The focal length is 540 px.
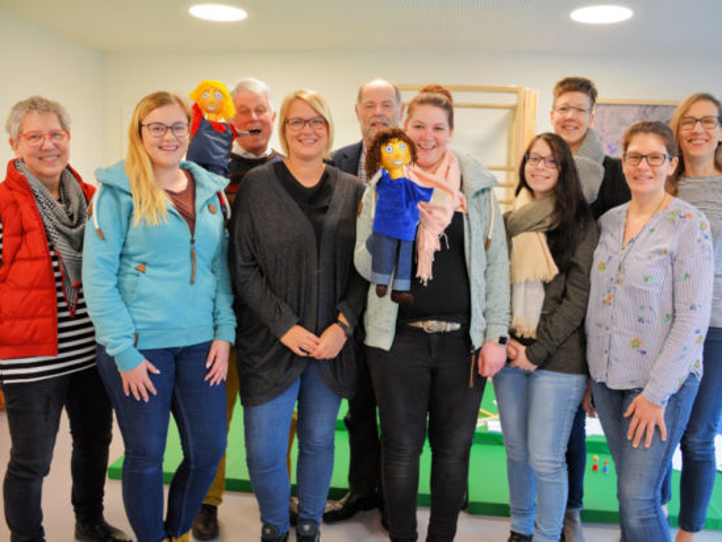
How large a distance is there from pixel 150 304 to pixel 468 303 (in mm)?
989

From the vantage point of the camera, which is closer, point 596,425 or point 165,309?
point 165,309

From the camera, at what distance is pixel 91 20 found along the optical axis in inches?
160

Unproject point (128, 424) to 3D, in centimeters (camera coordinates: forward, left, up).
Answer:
(169, 72, -47)

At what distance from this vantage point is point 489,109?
4.88 m

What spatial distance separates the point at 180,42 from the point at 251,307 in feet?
12.4

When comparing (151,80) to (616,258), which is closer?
(616,258)

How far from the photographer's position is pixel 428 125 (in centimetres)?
173

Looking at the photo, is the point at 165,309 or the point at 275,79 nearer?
the point at 165,309

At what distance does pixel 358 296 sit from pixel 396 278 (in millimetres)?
220

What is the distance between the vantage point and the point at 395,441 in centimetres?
178

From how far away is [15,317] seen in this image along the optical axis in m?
1.73

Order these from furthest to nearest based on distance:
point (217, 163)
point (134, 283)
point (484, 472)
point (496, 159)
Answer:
point (496, 159), point (484, 472), point (217, 163), point (134, 283)

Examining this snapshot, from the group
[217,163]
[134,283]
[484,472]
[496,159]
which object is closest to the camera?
[134,283]

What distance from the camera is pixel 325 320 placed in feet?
5.81

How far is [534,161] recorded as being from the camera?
6.06 ft

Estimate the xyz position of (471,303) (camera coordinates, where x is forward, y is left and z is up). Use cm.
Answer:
(174, -35, -10)

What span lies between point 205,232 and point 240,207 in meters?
0.14

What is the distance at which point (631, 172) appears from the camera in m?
1.67

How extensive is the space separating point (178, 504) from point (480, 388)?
1.09 metres

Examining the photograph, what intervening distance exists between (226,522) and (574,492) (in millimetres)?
1462

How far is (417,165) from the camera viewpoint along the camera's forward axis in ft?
5.81

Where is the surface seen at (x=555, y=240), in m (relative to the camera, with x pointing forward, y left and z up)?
(1.84, -0.66, 0.11)
